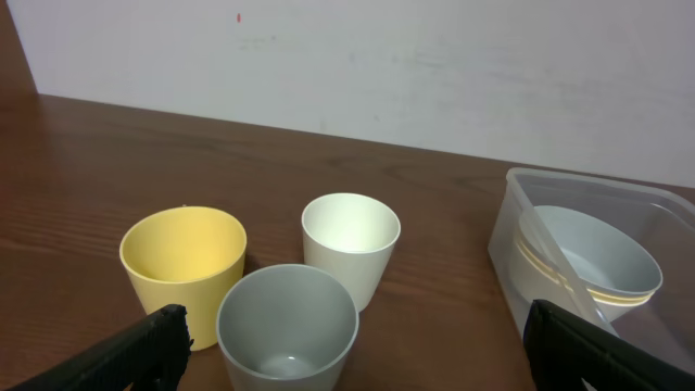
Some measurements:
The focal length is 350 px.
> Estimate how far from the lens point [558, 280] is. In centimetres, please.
24.7
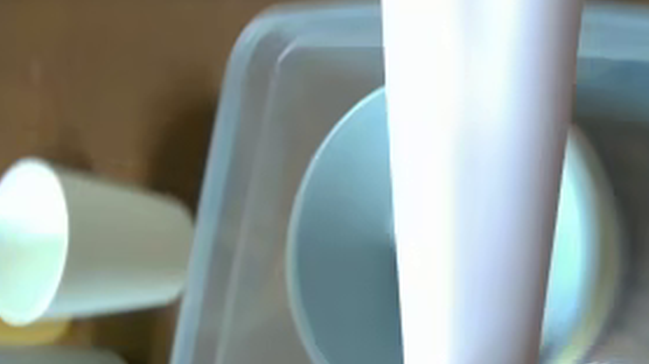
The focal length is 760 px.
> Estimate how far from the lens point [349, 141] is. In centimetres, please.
27.8
